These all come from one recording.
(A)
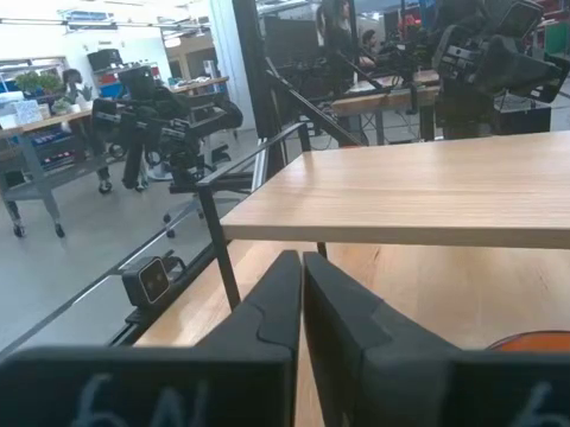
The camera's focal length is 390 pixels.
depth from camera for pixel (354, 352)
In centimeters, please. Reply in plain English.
It's roughly 6.5 centimetres from the lens.
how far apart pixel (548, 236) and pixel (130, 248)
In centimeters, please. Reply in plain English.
~273.6 centimetres
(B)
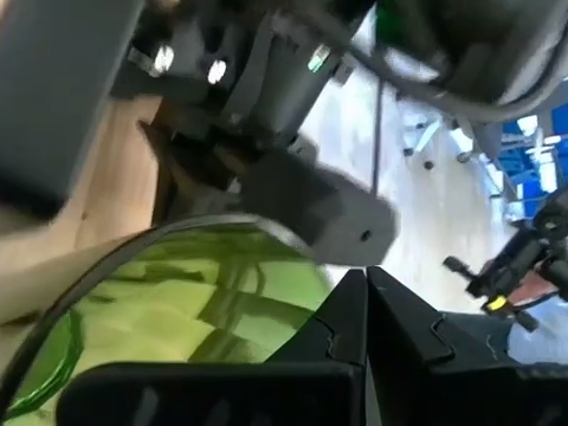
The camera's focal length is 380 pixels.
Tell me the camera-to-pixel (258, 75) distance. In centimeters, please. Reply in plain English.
Somewhere near 16.1 centimetres.
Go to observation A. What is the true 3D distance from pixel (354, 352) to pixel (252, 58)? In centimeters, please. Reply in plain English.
I'd say 75.6 centimetres.
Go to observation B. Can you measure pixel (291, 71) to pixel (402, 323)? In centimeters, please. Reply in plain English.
Straight line: 12.7 centimetres.
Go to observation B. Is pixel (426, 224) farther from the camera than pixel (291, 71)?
Yes
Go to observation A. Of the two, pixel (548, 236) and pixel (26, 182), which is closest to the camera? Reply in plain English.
Should be pixel (548, 236).
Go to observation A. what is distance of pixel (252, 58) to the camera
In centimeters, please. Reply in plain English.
Somewhere near 74.5 centimetres.
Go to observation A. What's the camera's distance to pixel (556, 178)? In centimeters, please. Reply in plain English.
25.3 centimetres or so.
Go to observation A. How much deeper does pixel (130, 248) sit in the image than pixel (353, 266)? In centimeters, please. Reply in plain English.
About 216.4 centimetres further away.
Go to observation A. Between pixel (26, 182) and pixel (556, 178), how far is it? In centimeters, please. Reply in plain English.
395.2 centimetres
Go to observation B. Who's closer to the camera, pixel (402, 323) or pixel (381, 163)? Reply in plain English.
Pixel (402, 323) is the nearer one.
